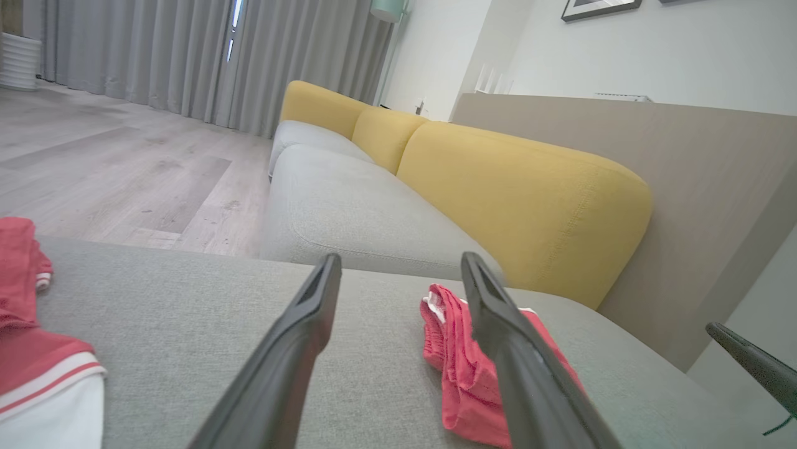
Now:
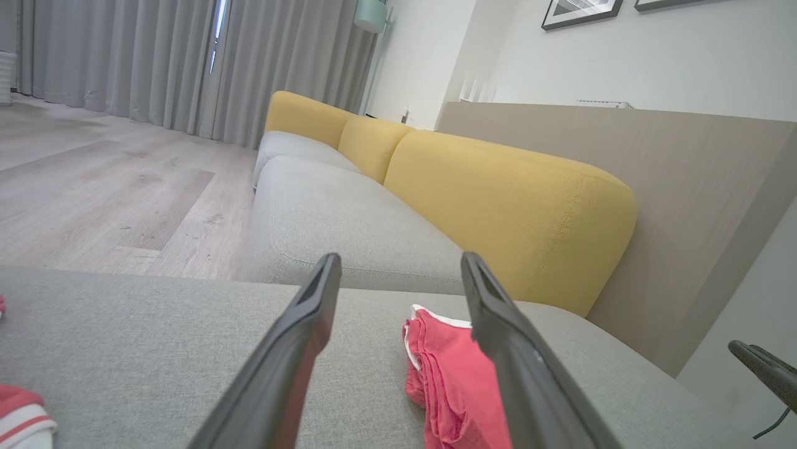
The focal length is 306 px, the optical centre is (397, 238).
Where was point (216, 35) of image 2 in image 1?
[234, 24]
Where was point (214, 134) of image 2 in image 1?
[230, 122]
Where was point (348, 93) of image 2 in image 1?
[363, 83]
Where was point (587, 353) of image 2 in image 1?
[595, 341]
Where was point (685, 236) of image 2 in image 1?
[700, 232]
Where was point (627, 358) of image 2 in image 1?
[635, 348]
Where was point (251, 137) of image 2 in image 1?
[267, 126]
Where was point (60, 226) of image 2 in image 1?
[85, 208]
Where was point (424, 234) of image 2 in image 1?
[437, 223]
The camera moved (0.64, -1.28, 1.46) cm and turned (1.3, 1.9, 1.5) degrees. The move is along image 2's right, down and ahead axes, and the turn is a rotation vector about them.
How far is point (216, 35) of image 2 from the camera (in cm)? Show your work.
Same point in image 1: (234, 24)
Lens distortion: small
Without the rotation = (234, 24) rotated by (-1.3, -1.9, -1.5) degrees = (218, 35)
Parallax in x = 218 − 216 = 2 px, too small to triangulate
Depth ≈ 275.6 cm
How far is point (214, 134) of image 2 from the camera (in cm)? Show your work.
Same point in image 1: (230, 122)
Lens distortion: small
Without the rotation = (230, 122) rotated by (-1.3, -1.9, -1.5) degrees = (215, 132)
Parallax in y = 132 − 134 = -2 px, too small to triangulate
Depth ≈ 302.4 cm
